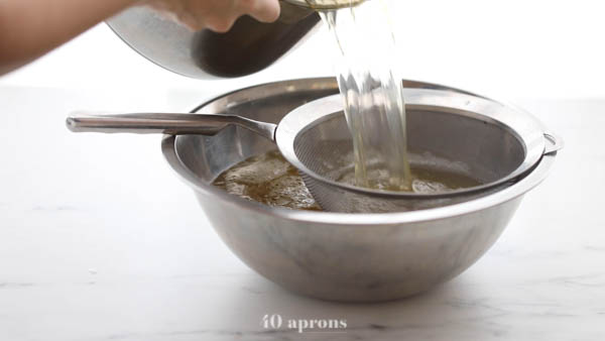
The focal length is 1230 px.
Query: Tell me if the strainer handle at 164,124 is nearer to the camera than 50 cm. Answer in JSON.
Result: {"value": false}
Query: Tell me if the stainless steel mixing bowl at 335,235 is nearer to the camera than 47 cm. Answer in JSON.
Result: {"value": false}
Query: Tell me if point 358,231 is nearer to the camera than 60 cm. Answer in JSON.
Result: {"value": false}
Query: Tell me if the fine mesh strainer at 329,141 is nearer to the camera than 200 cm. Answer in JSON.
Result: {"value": true}
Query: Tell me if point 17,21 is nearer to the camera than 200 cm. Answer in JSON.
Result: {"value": true}
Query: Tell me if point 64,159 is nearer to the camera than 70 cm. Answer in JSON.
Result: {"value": false}
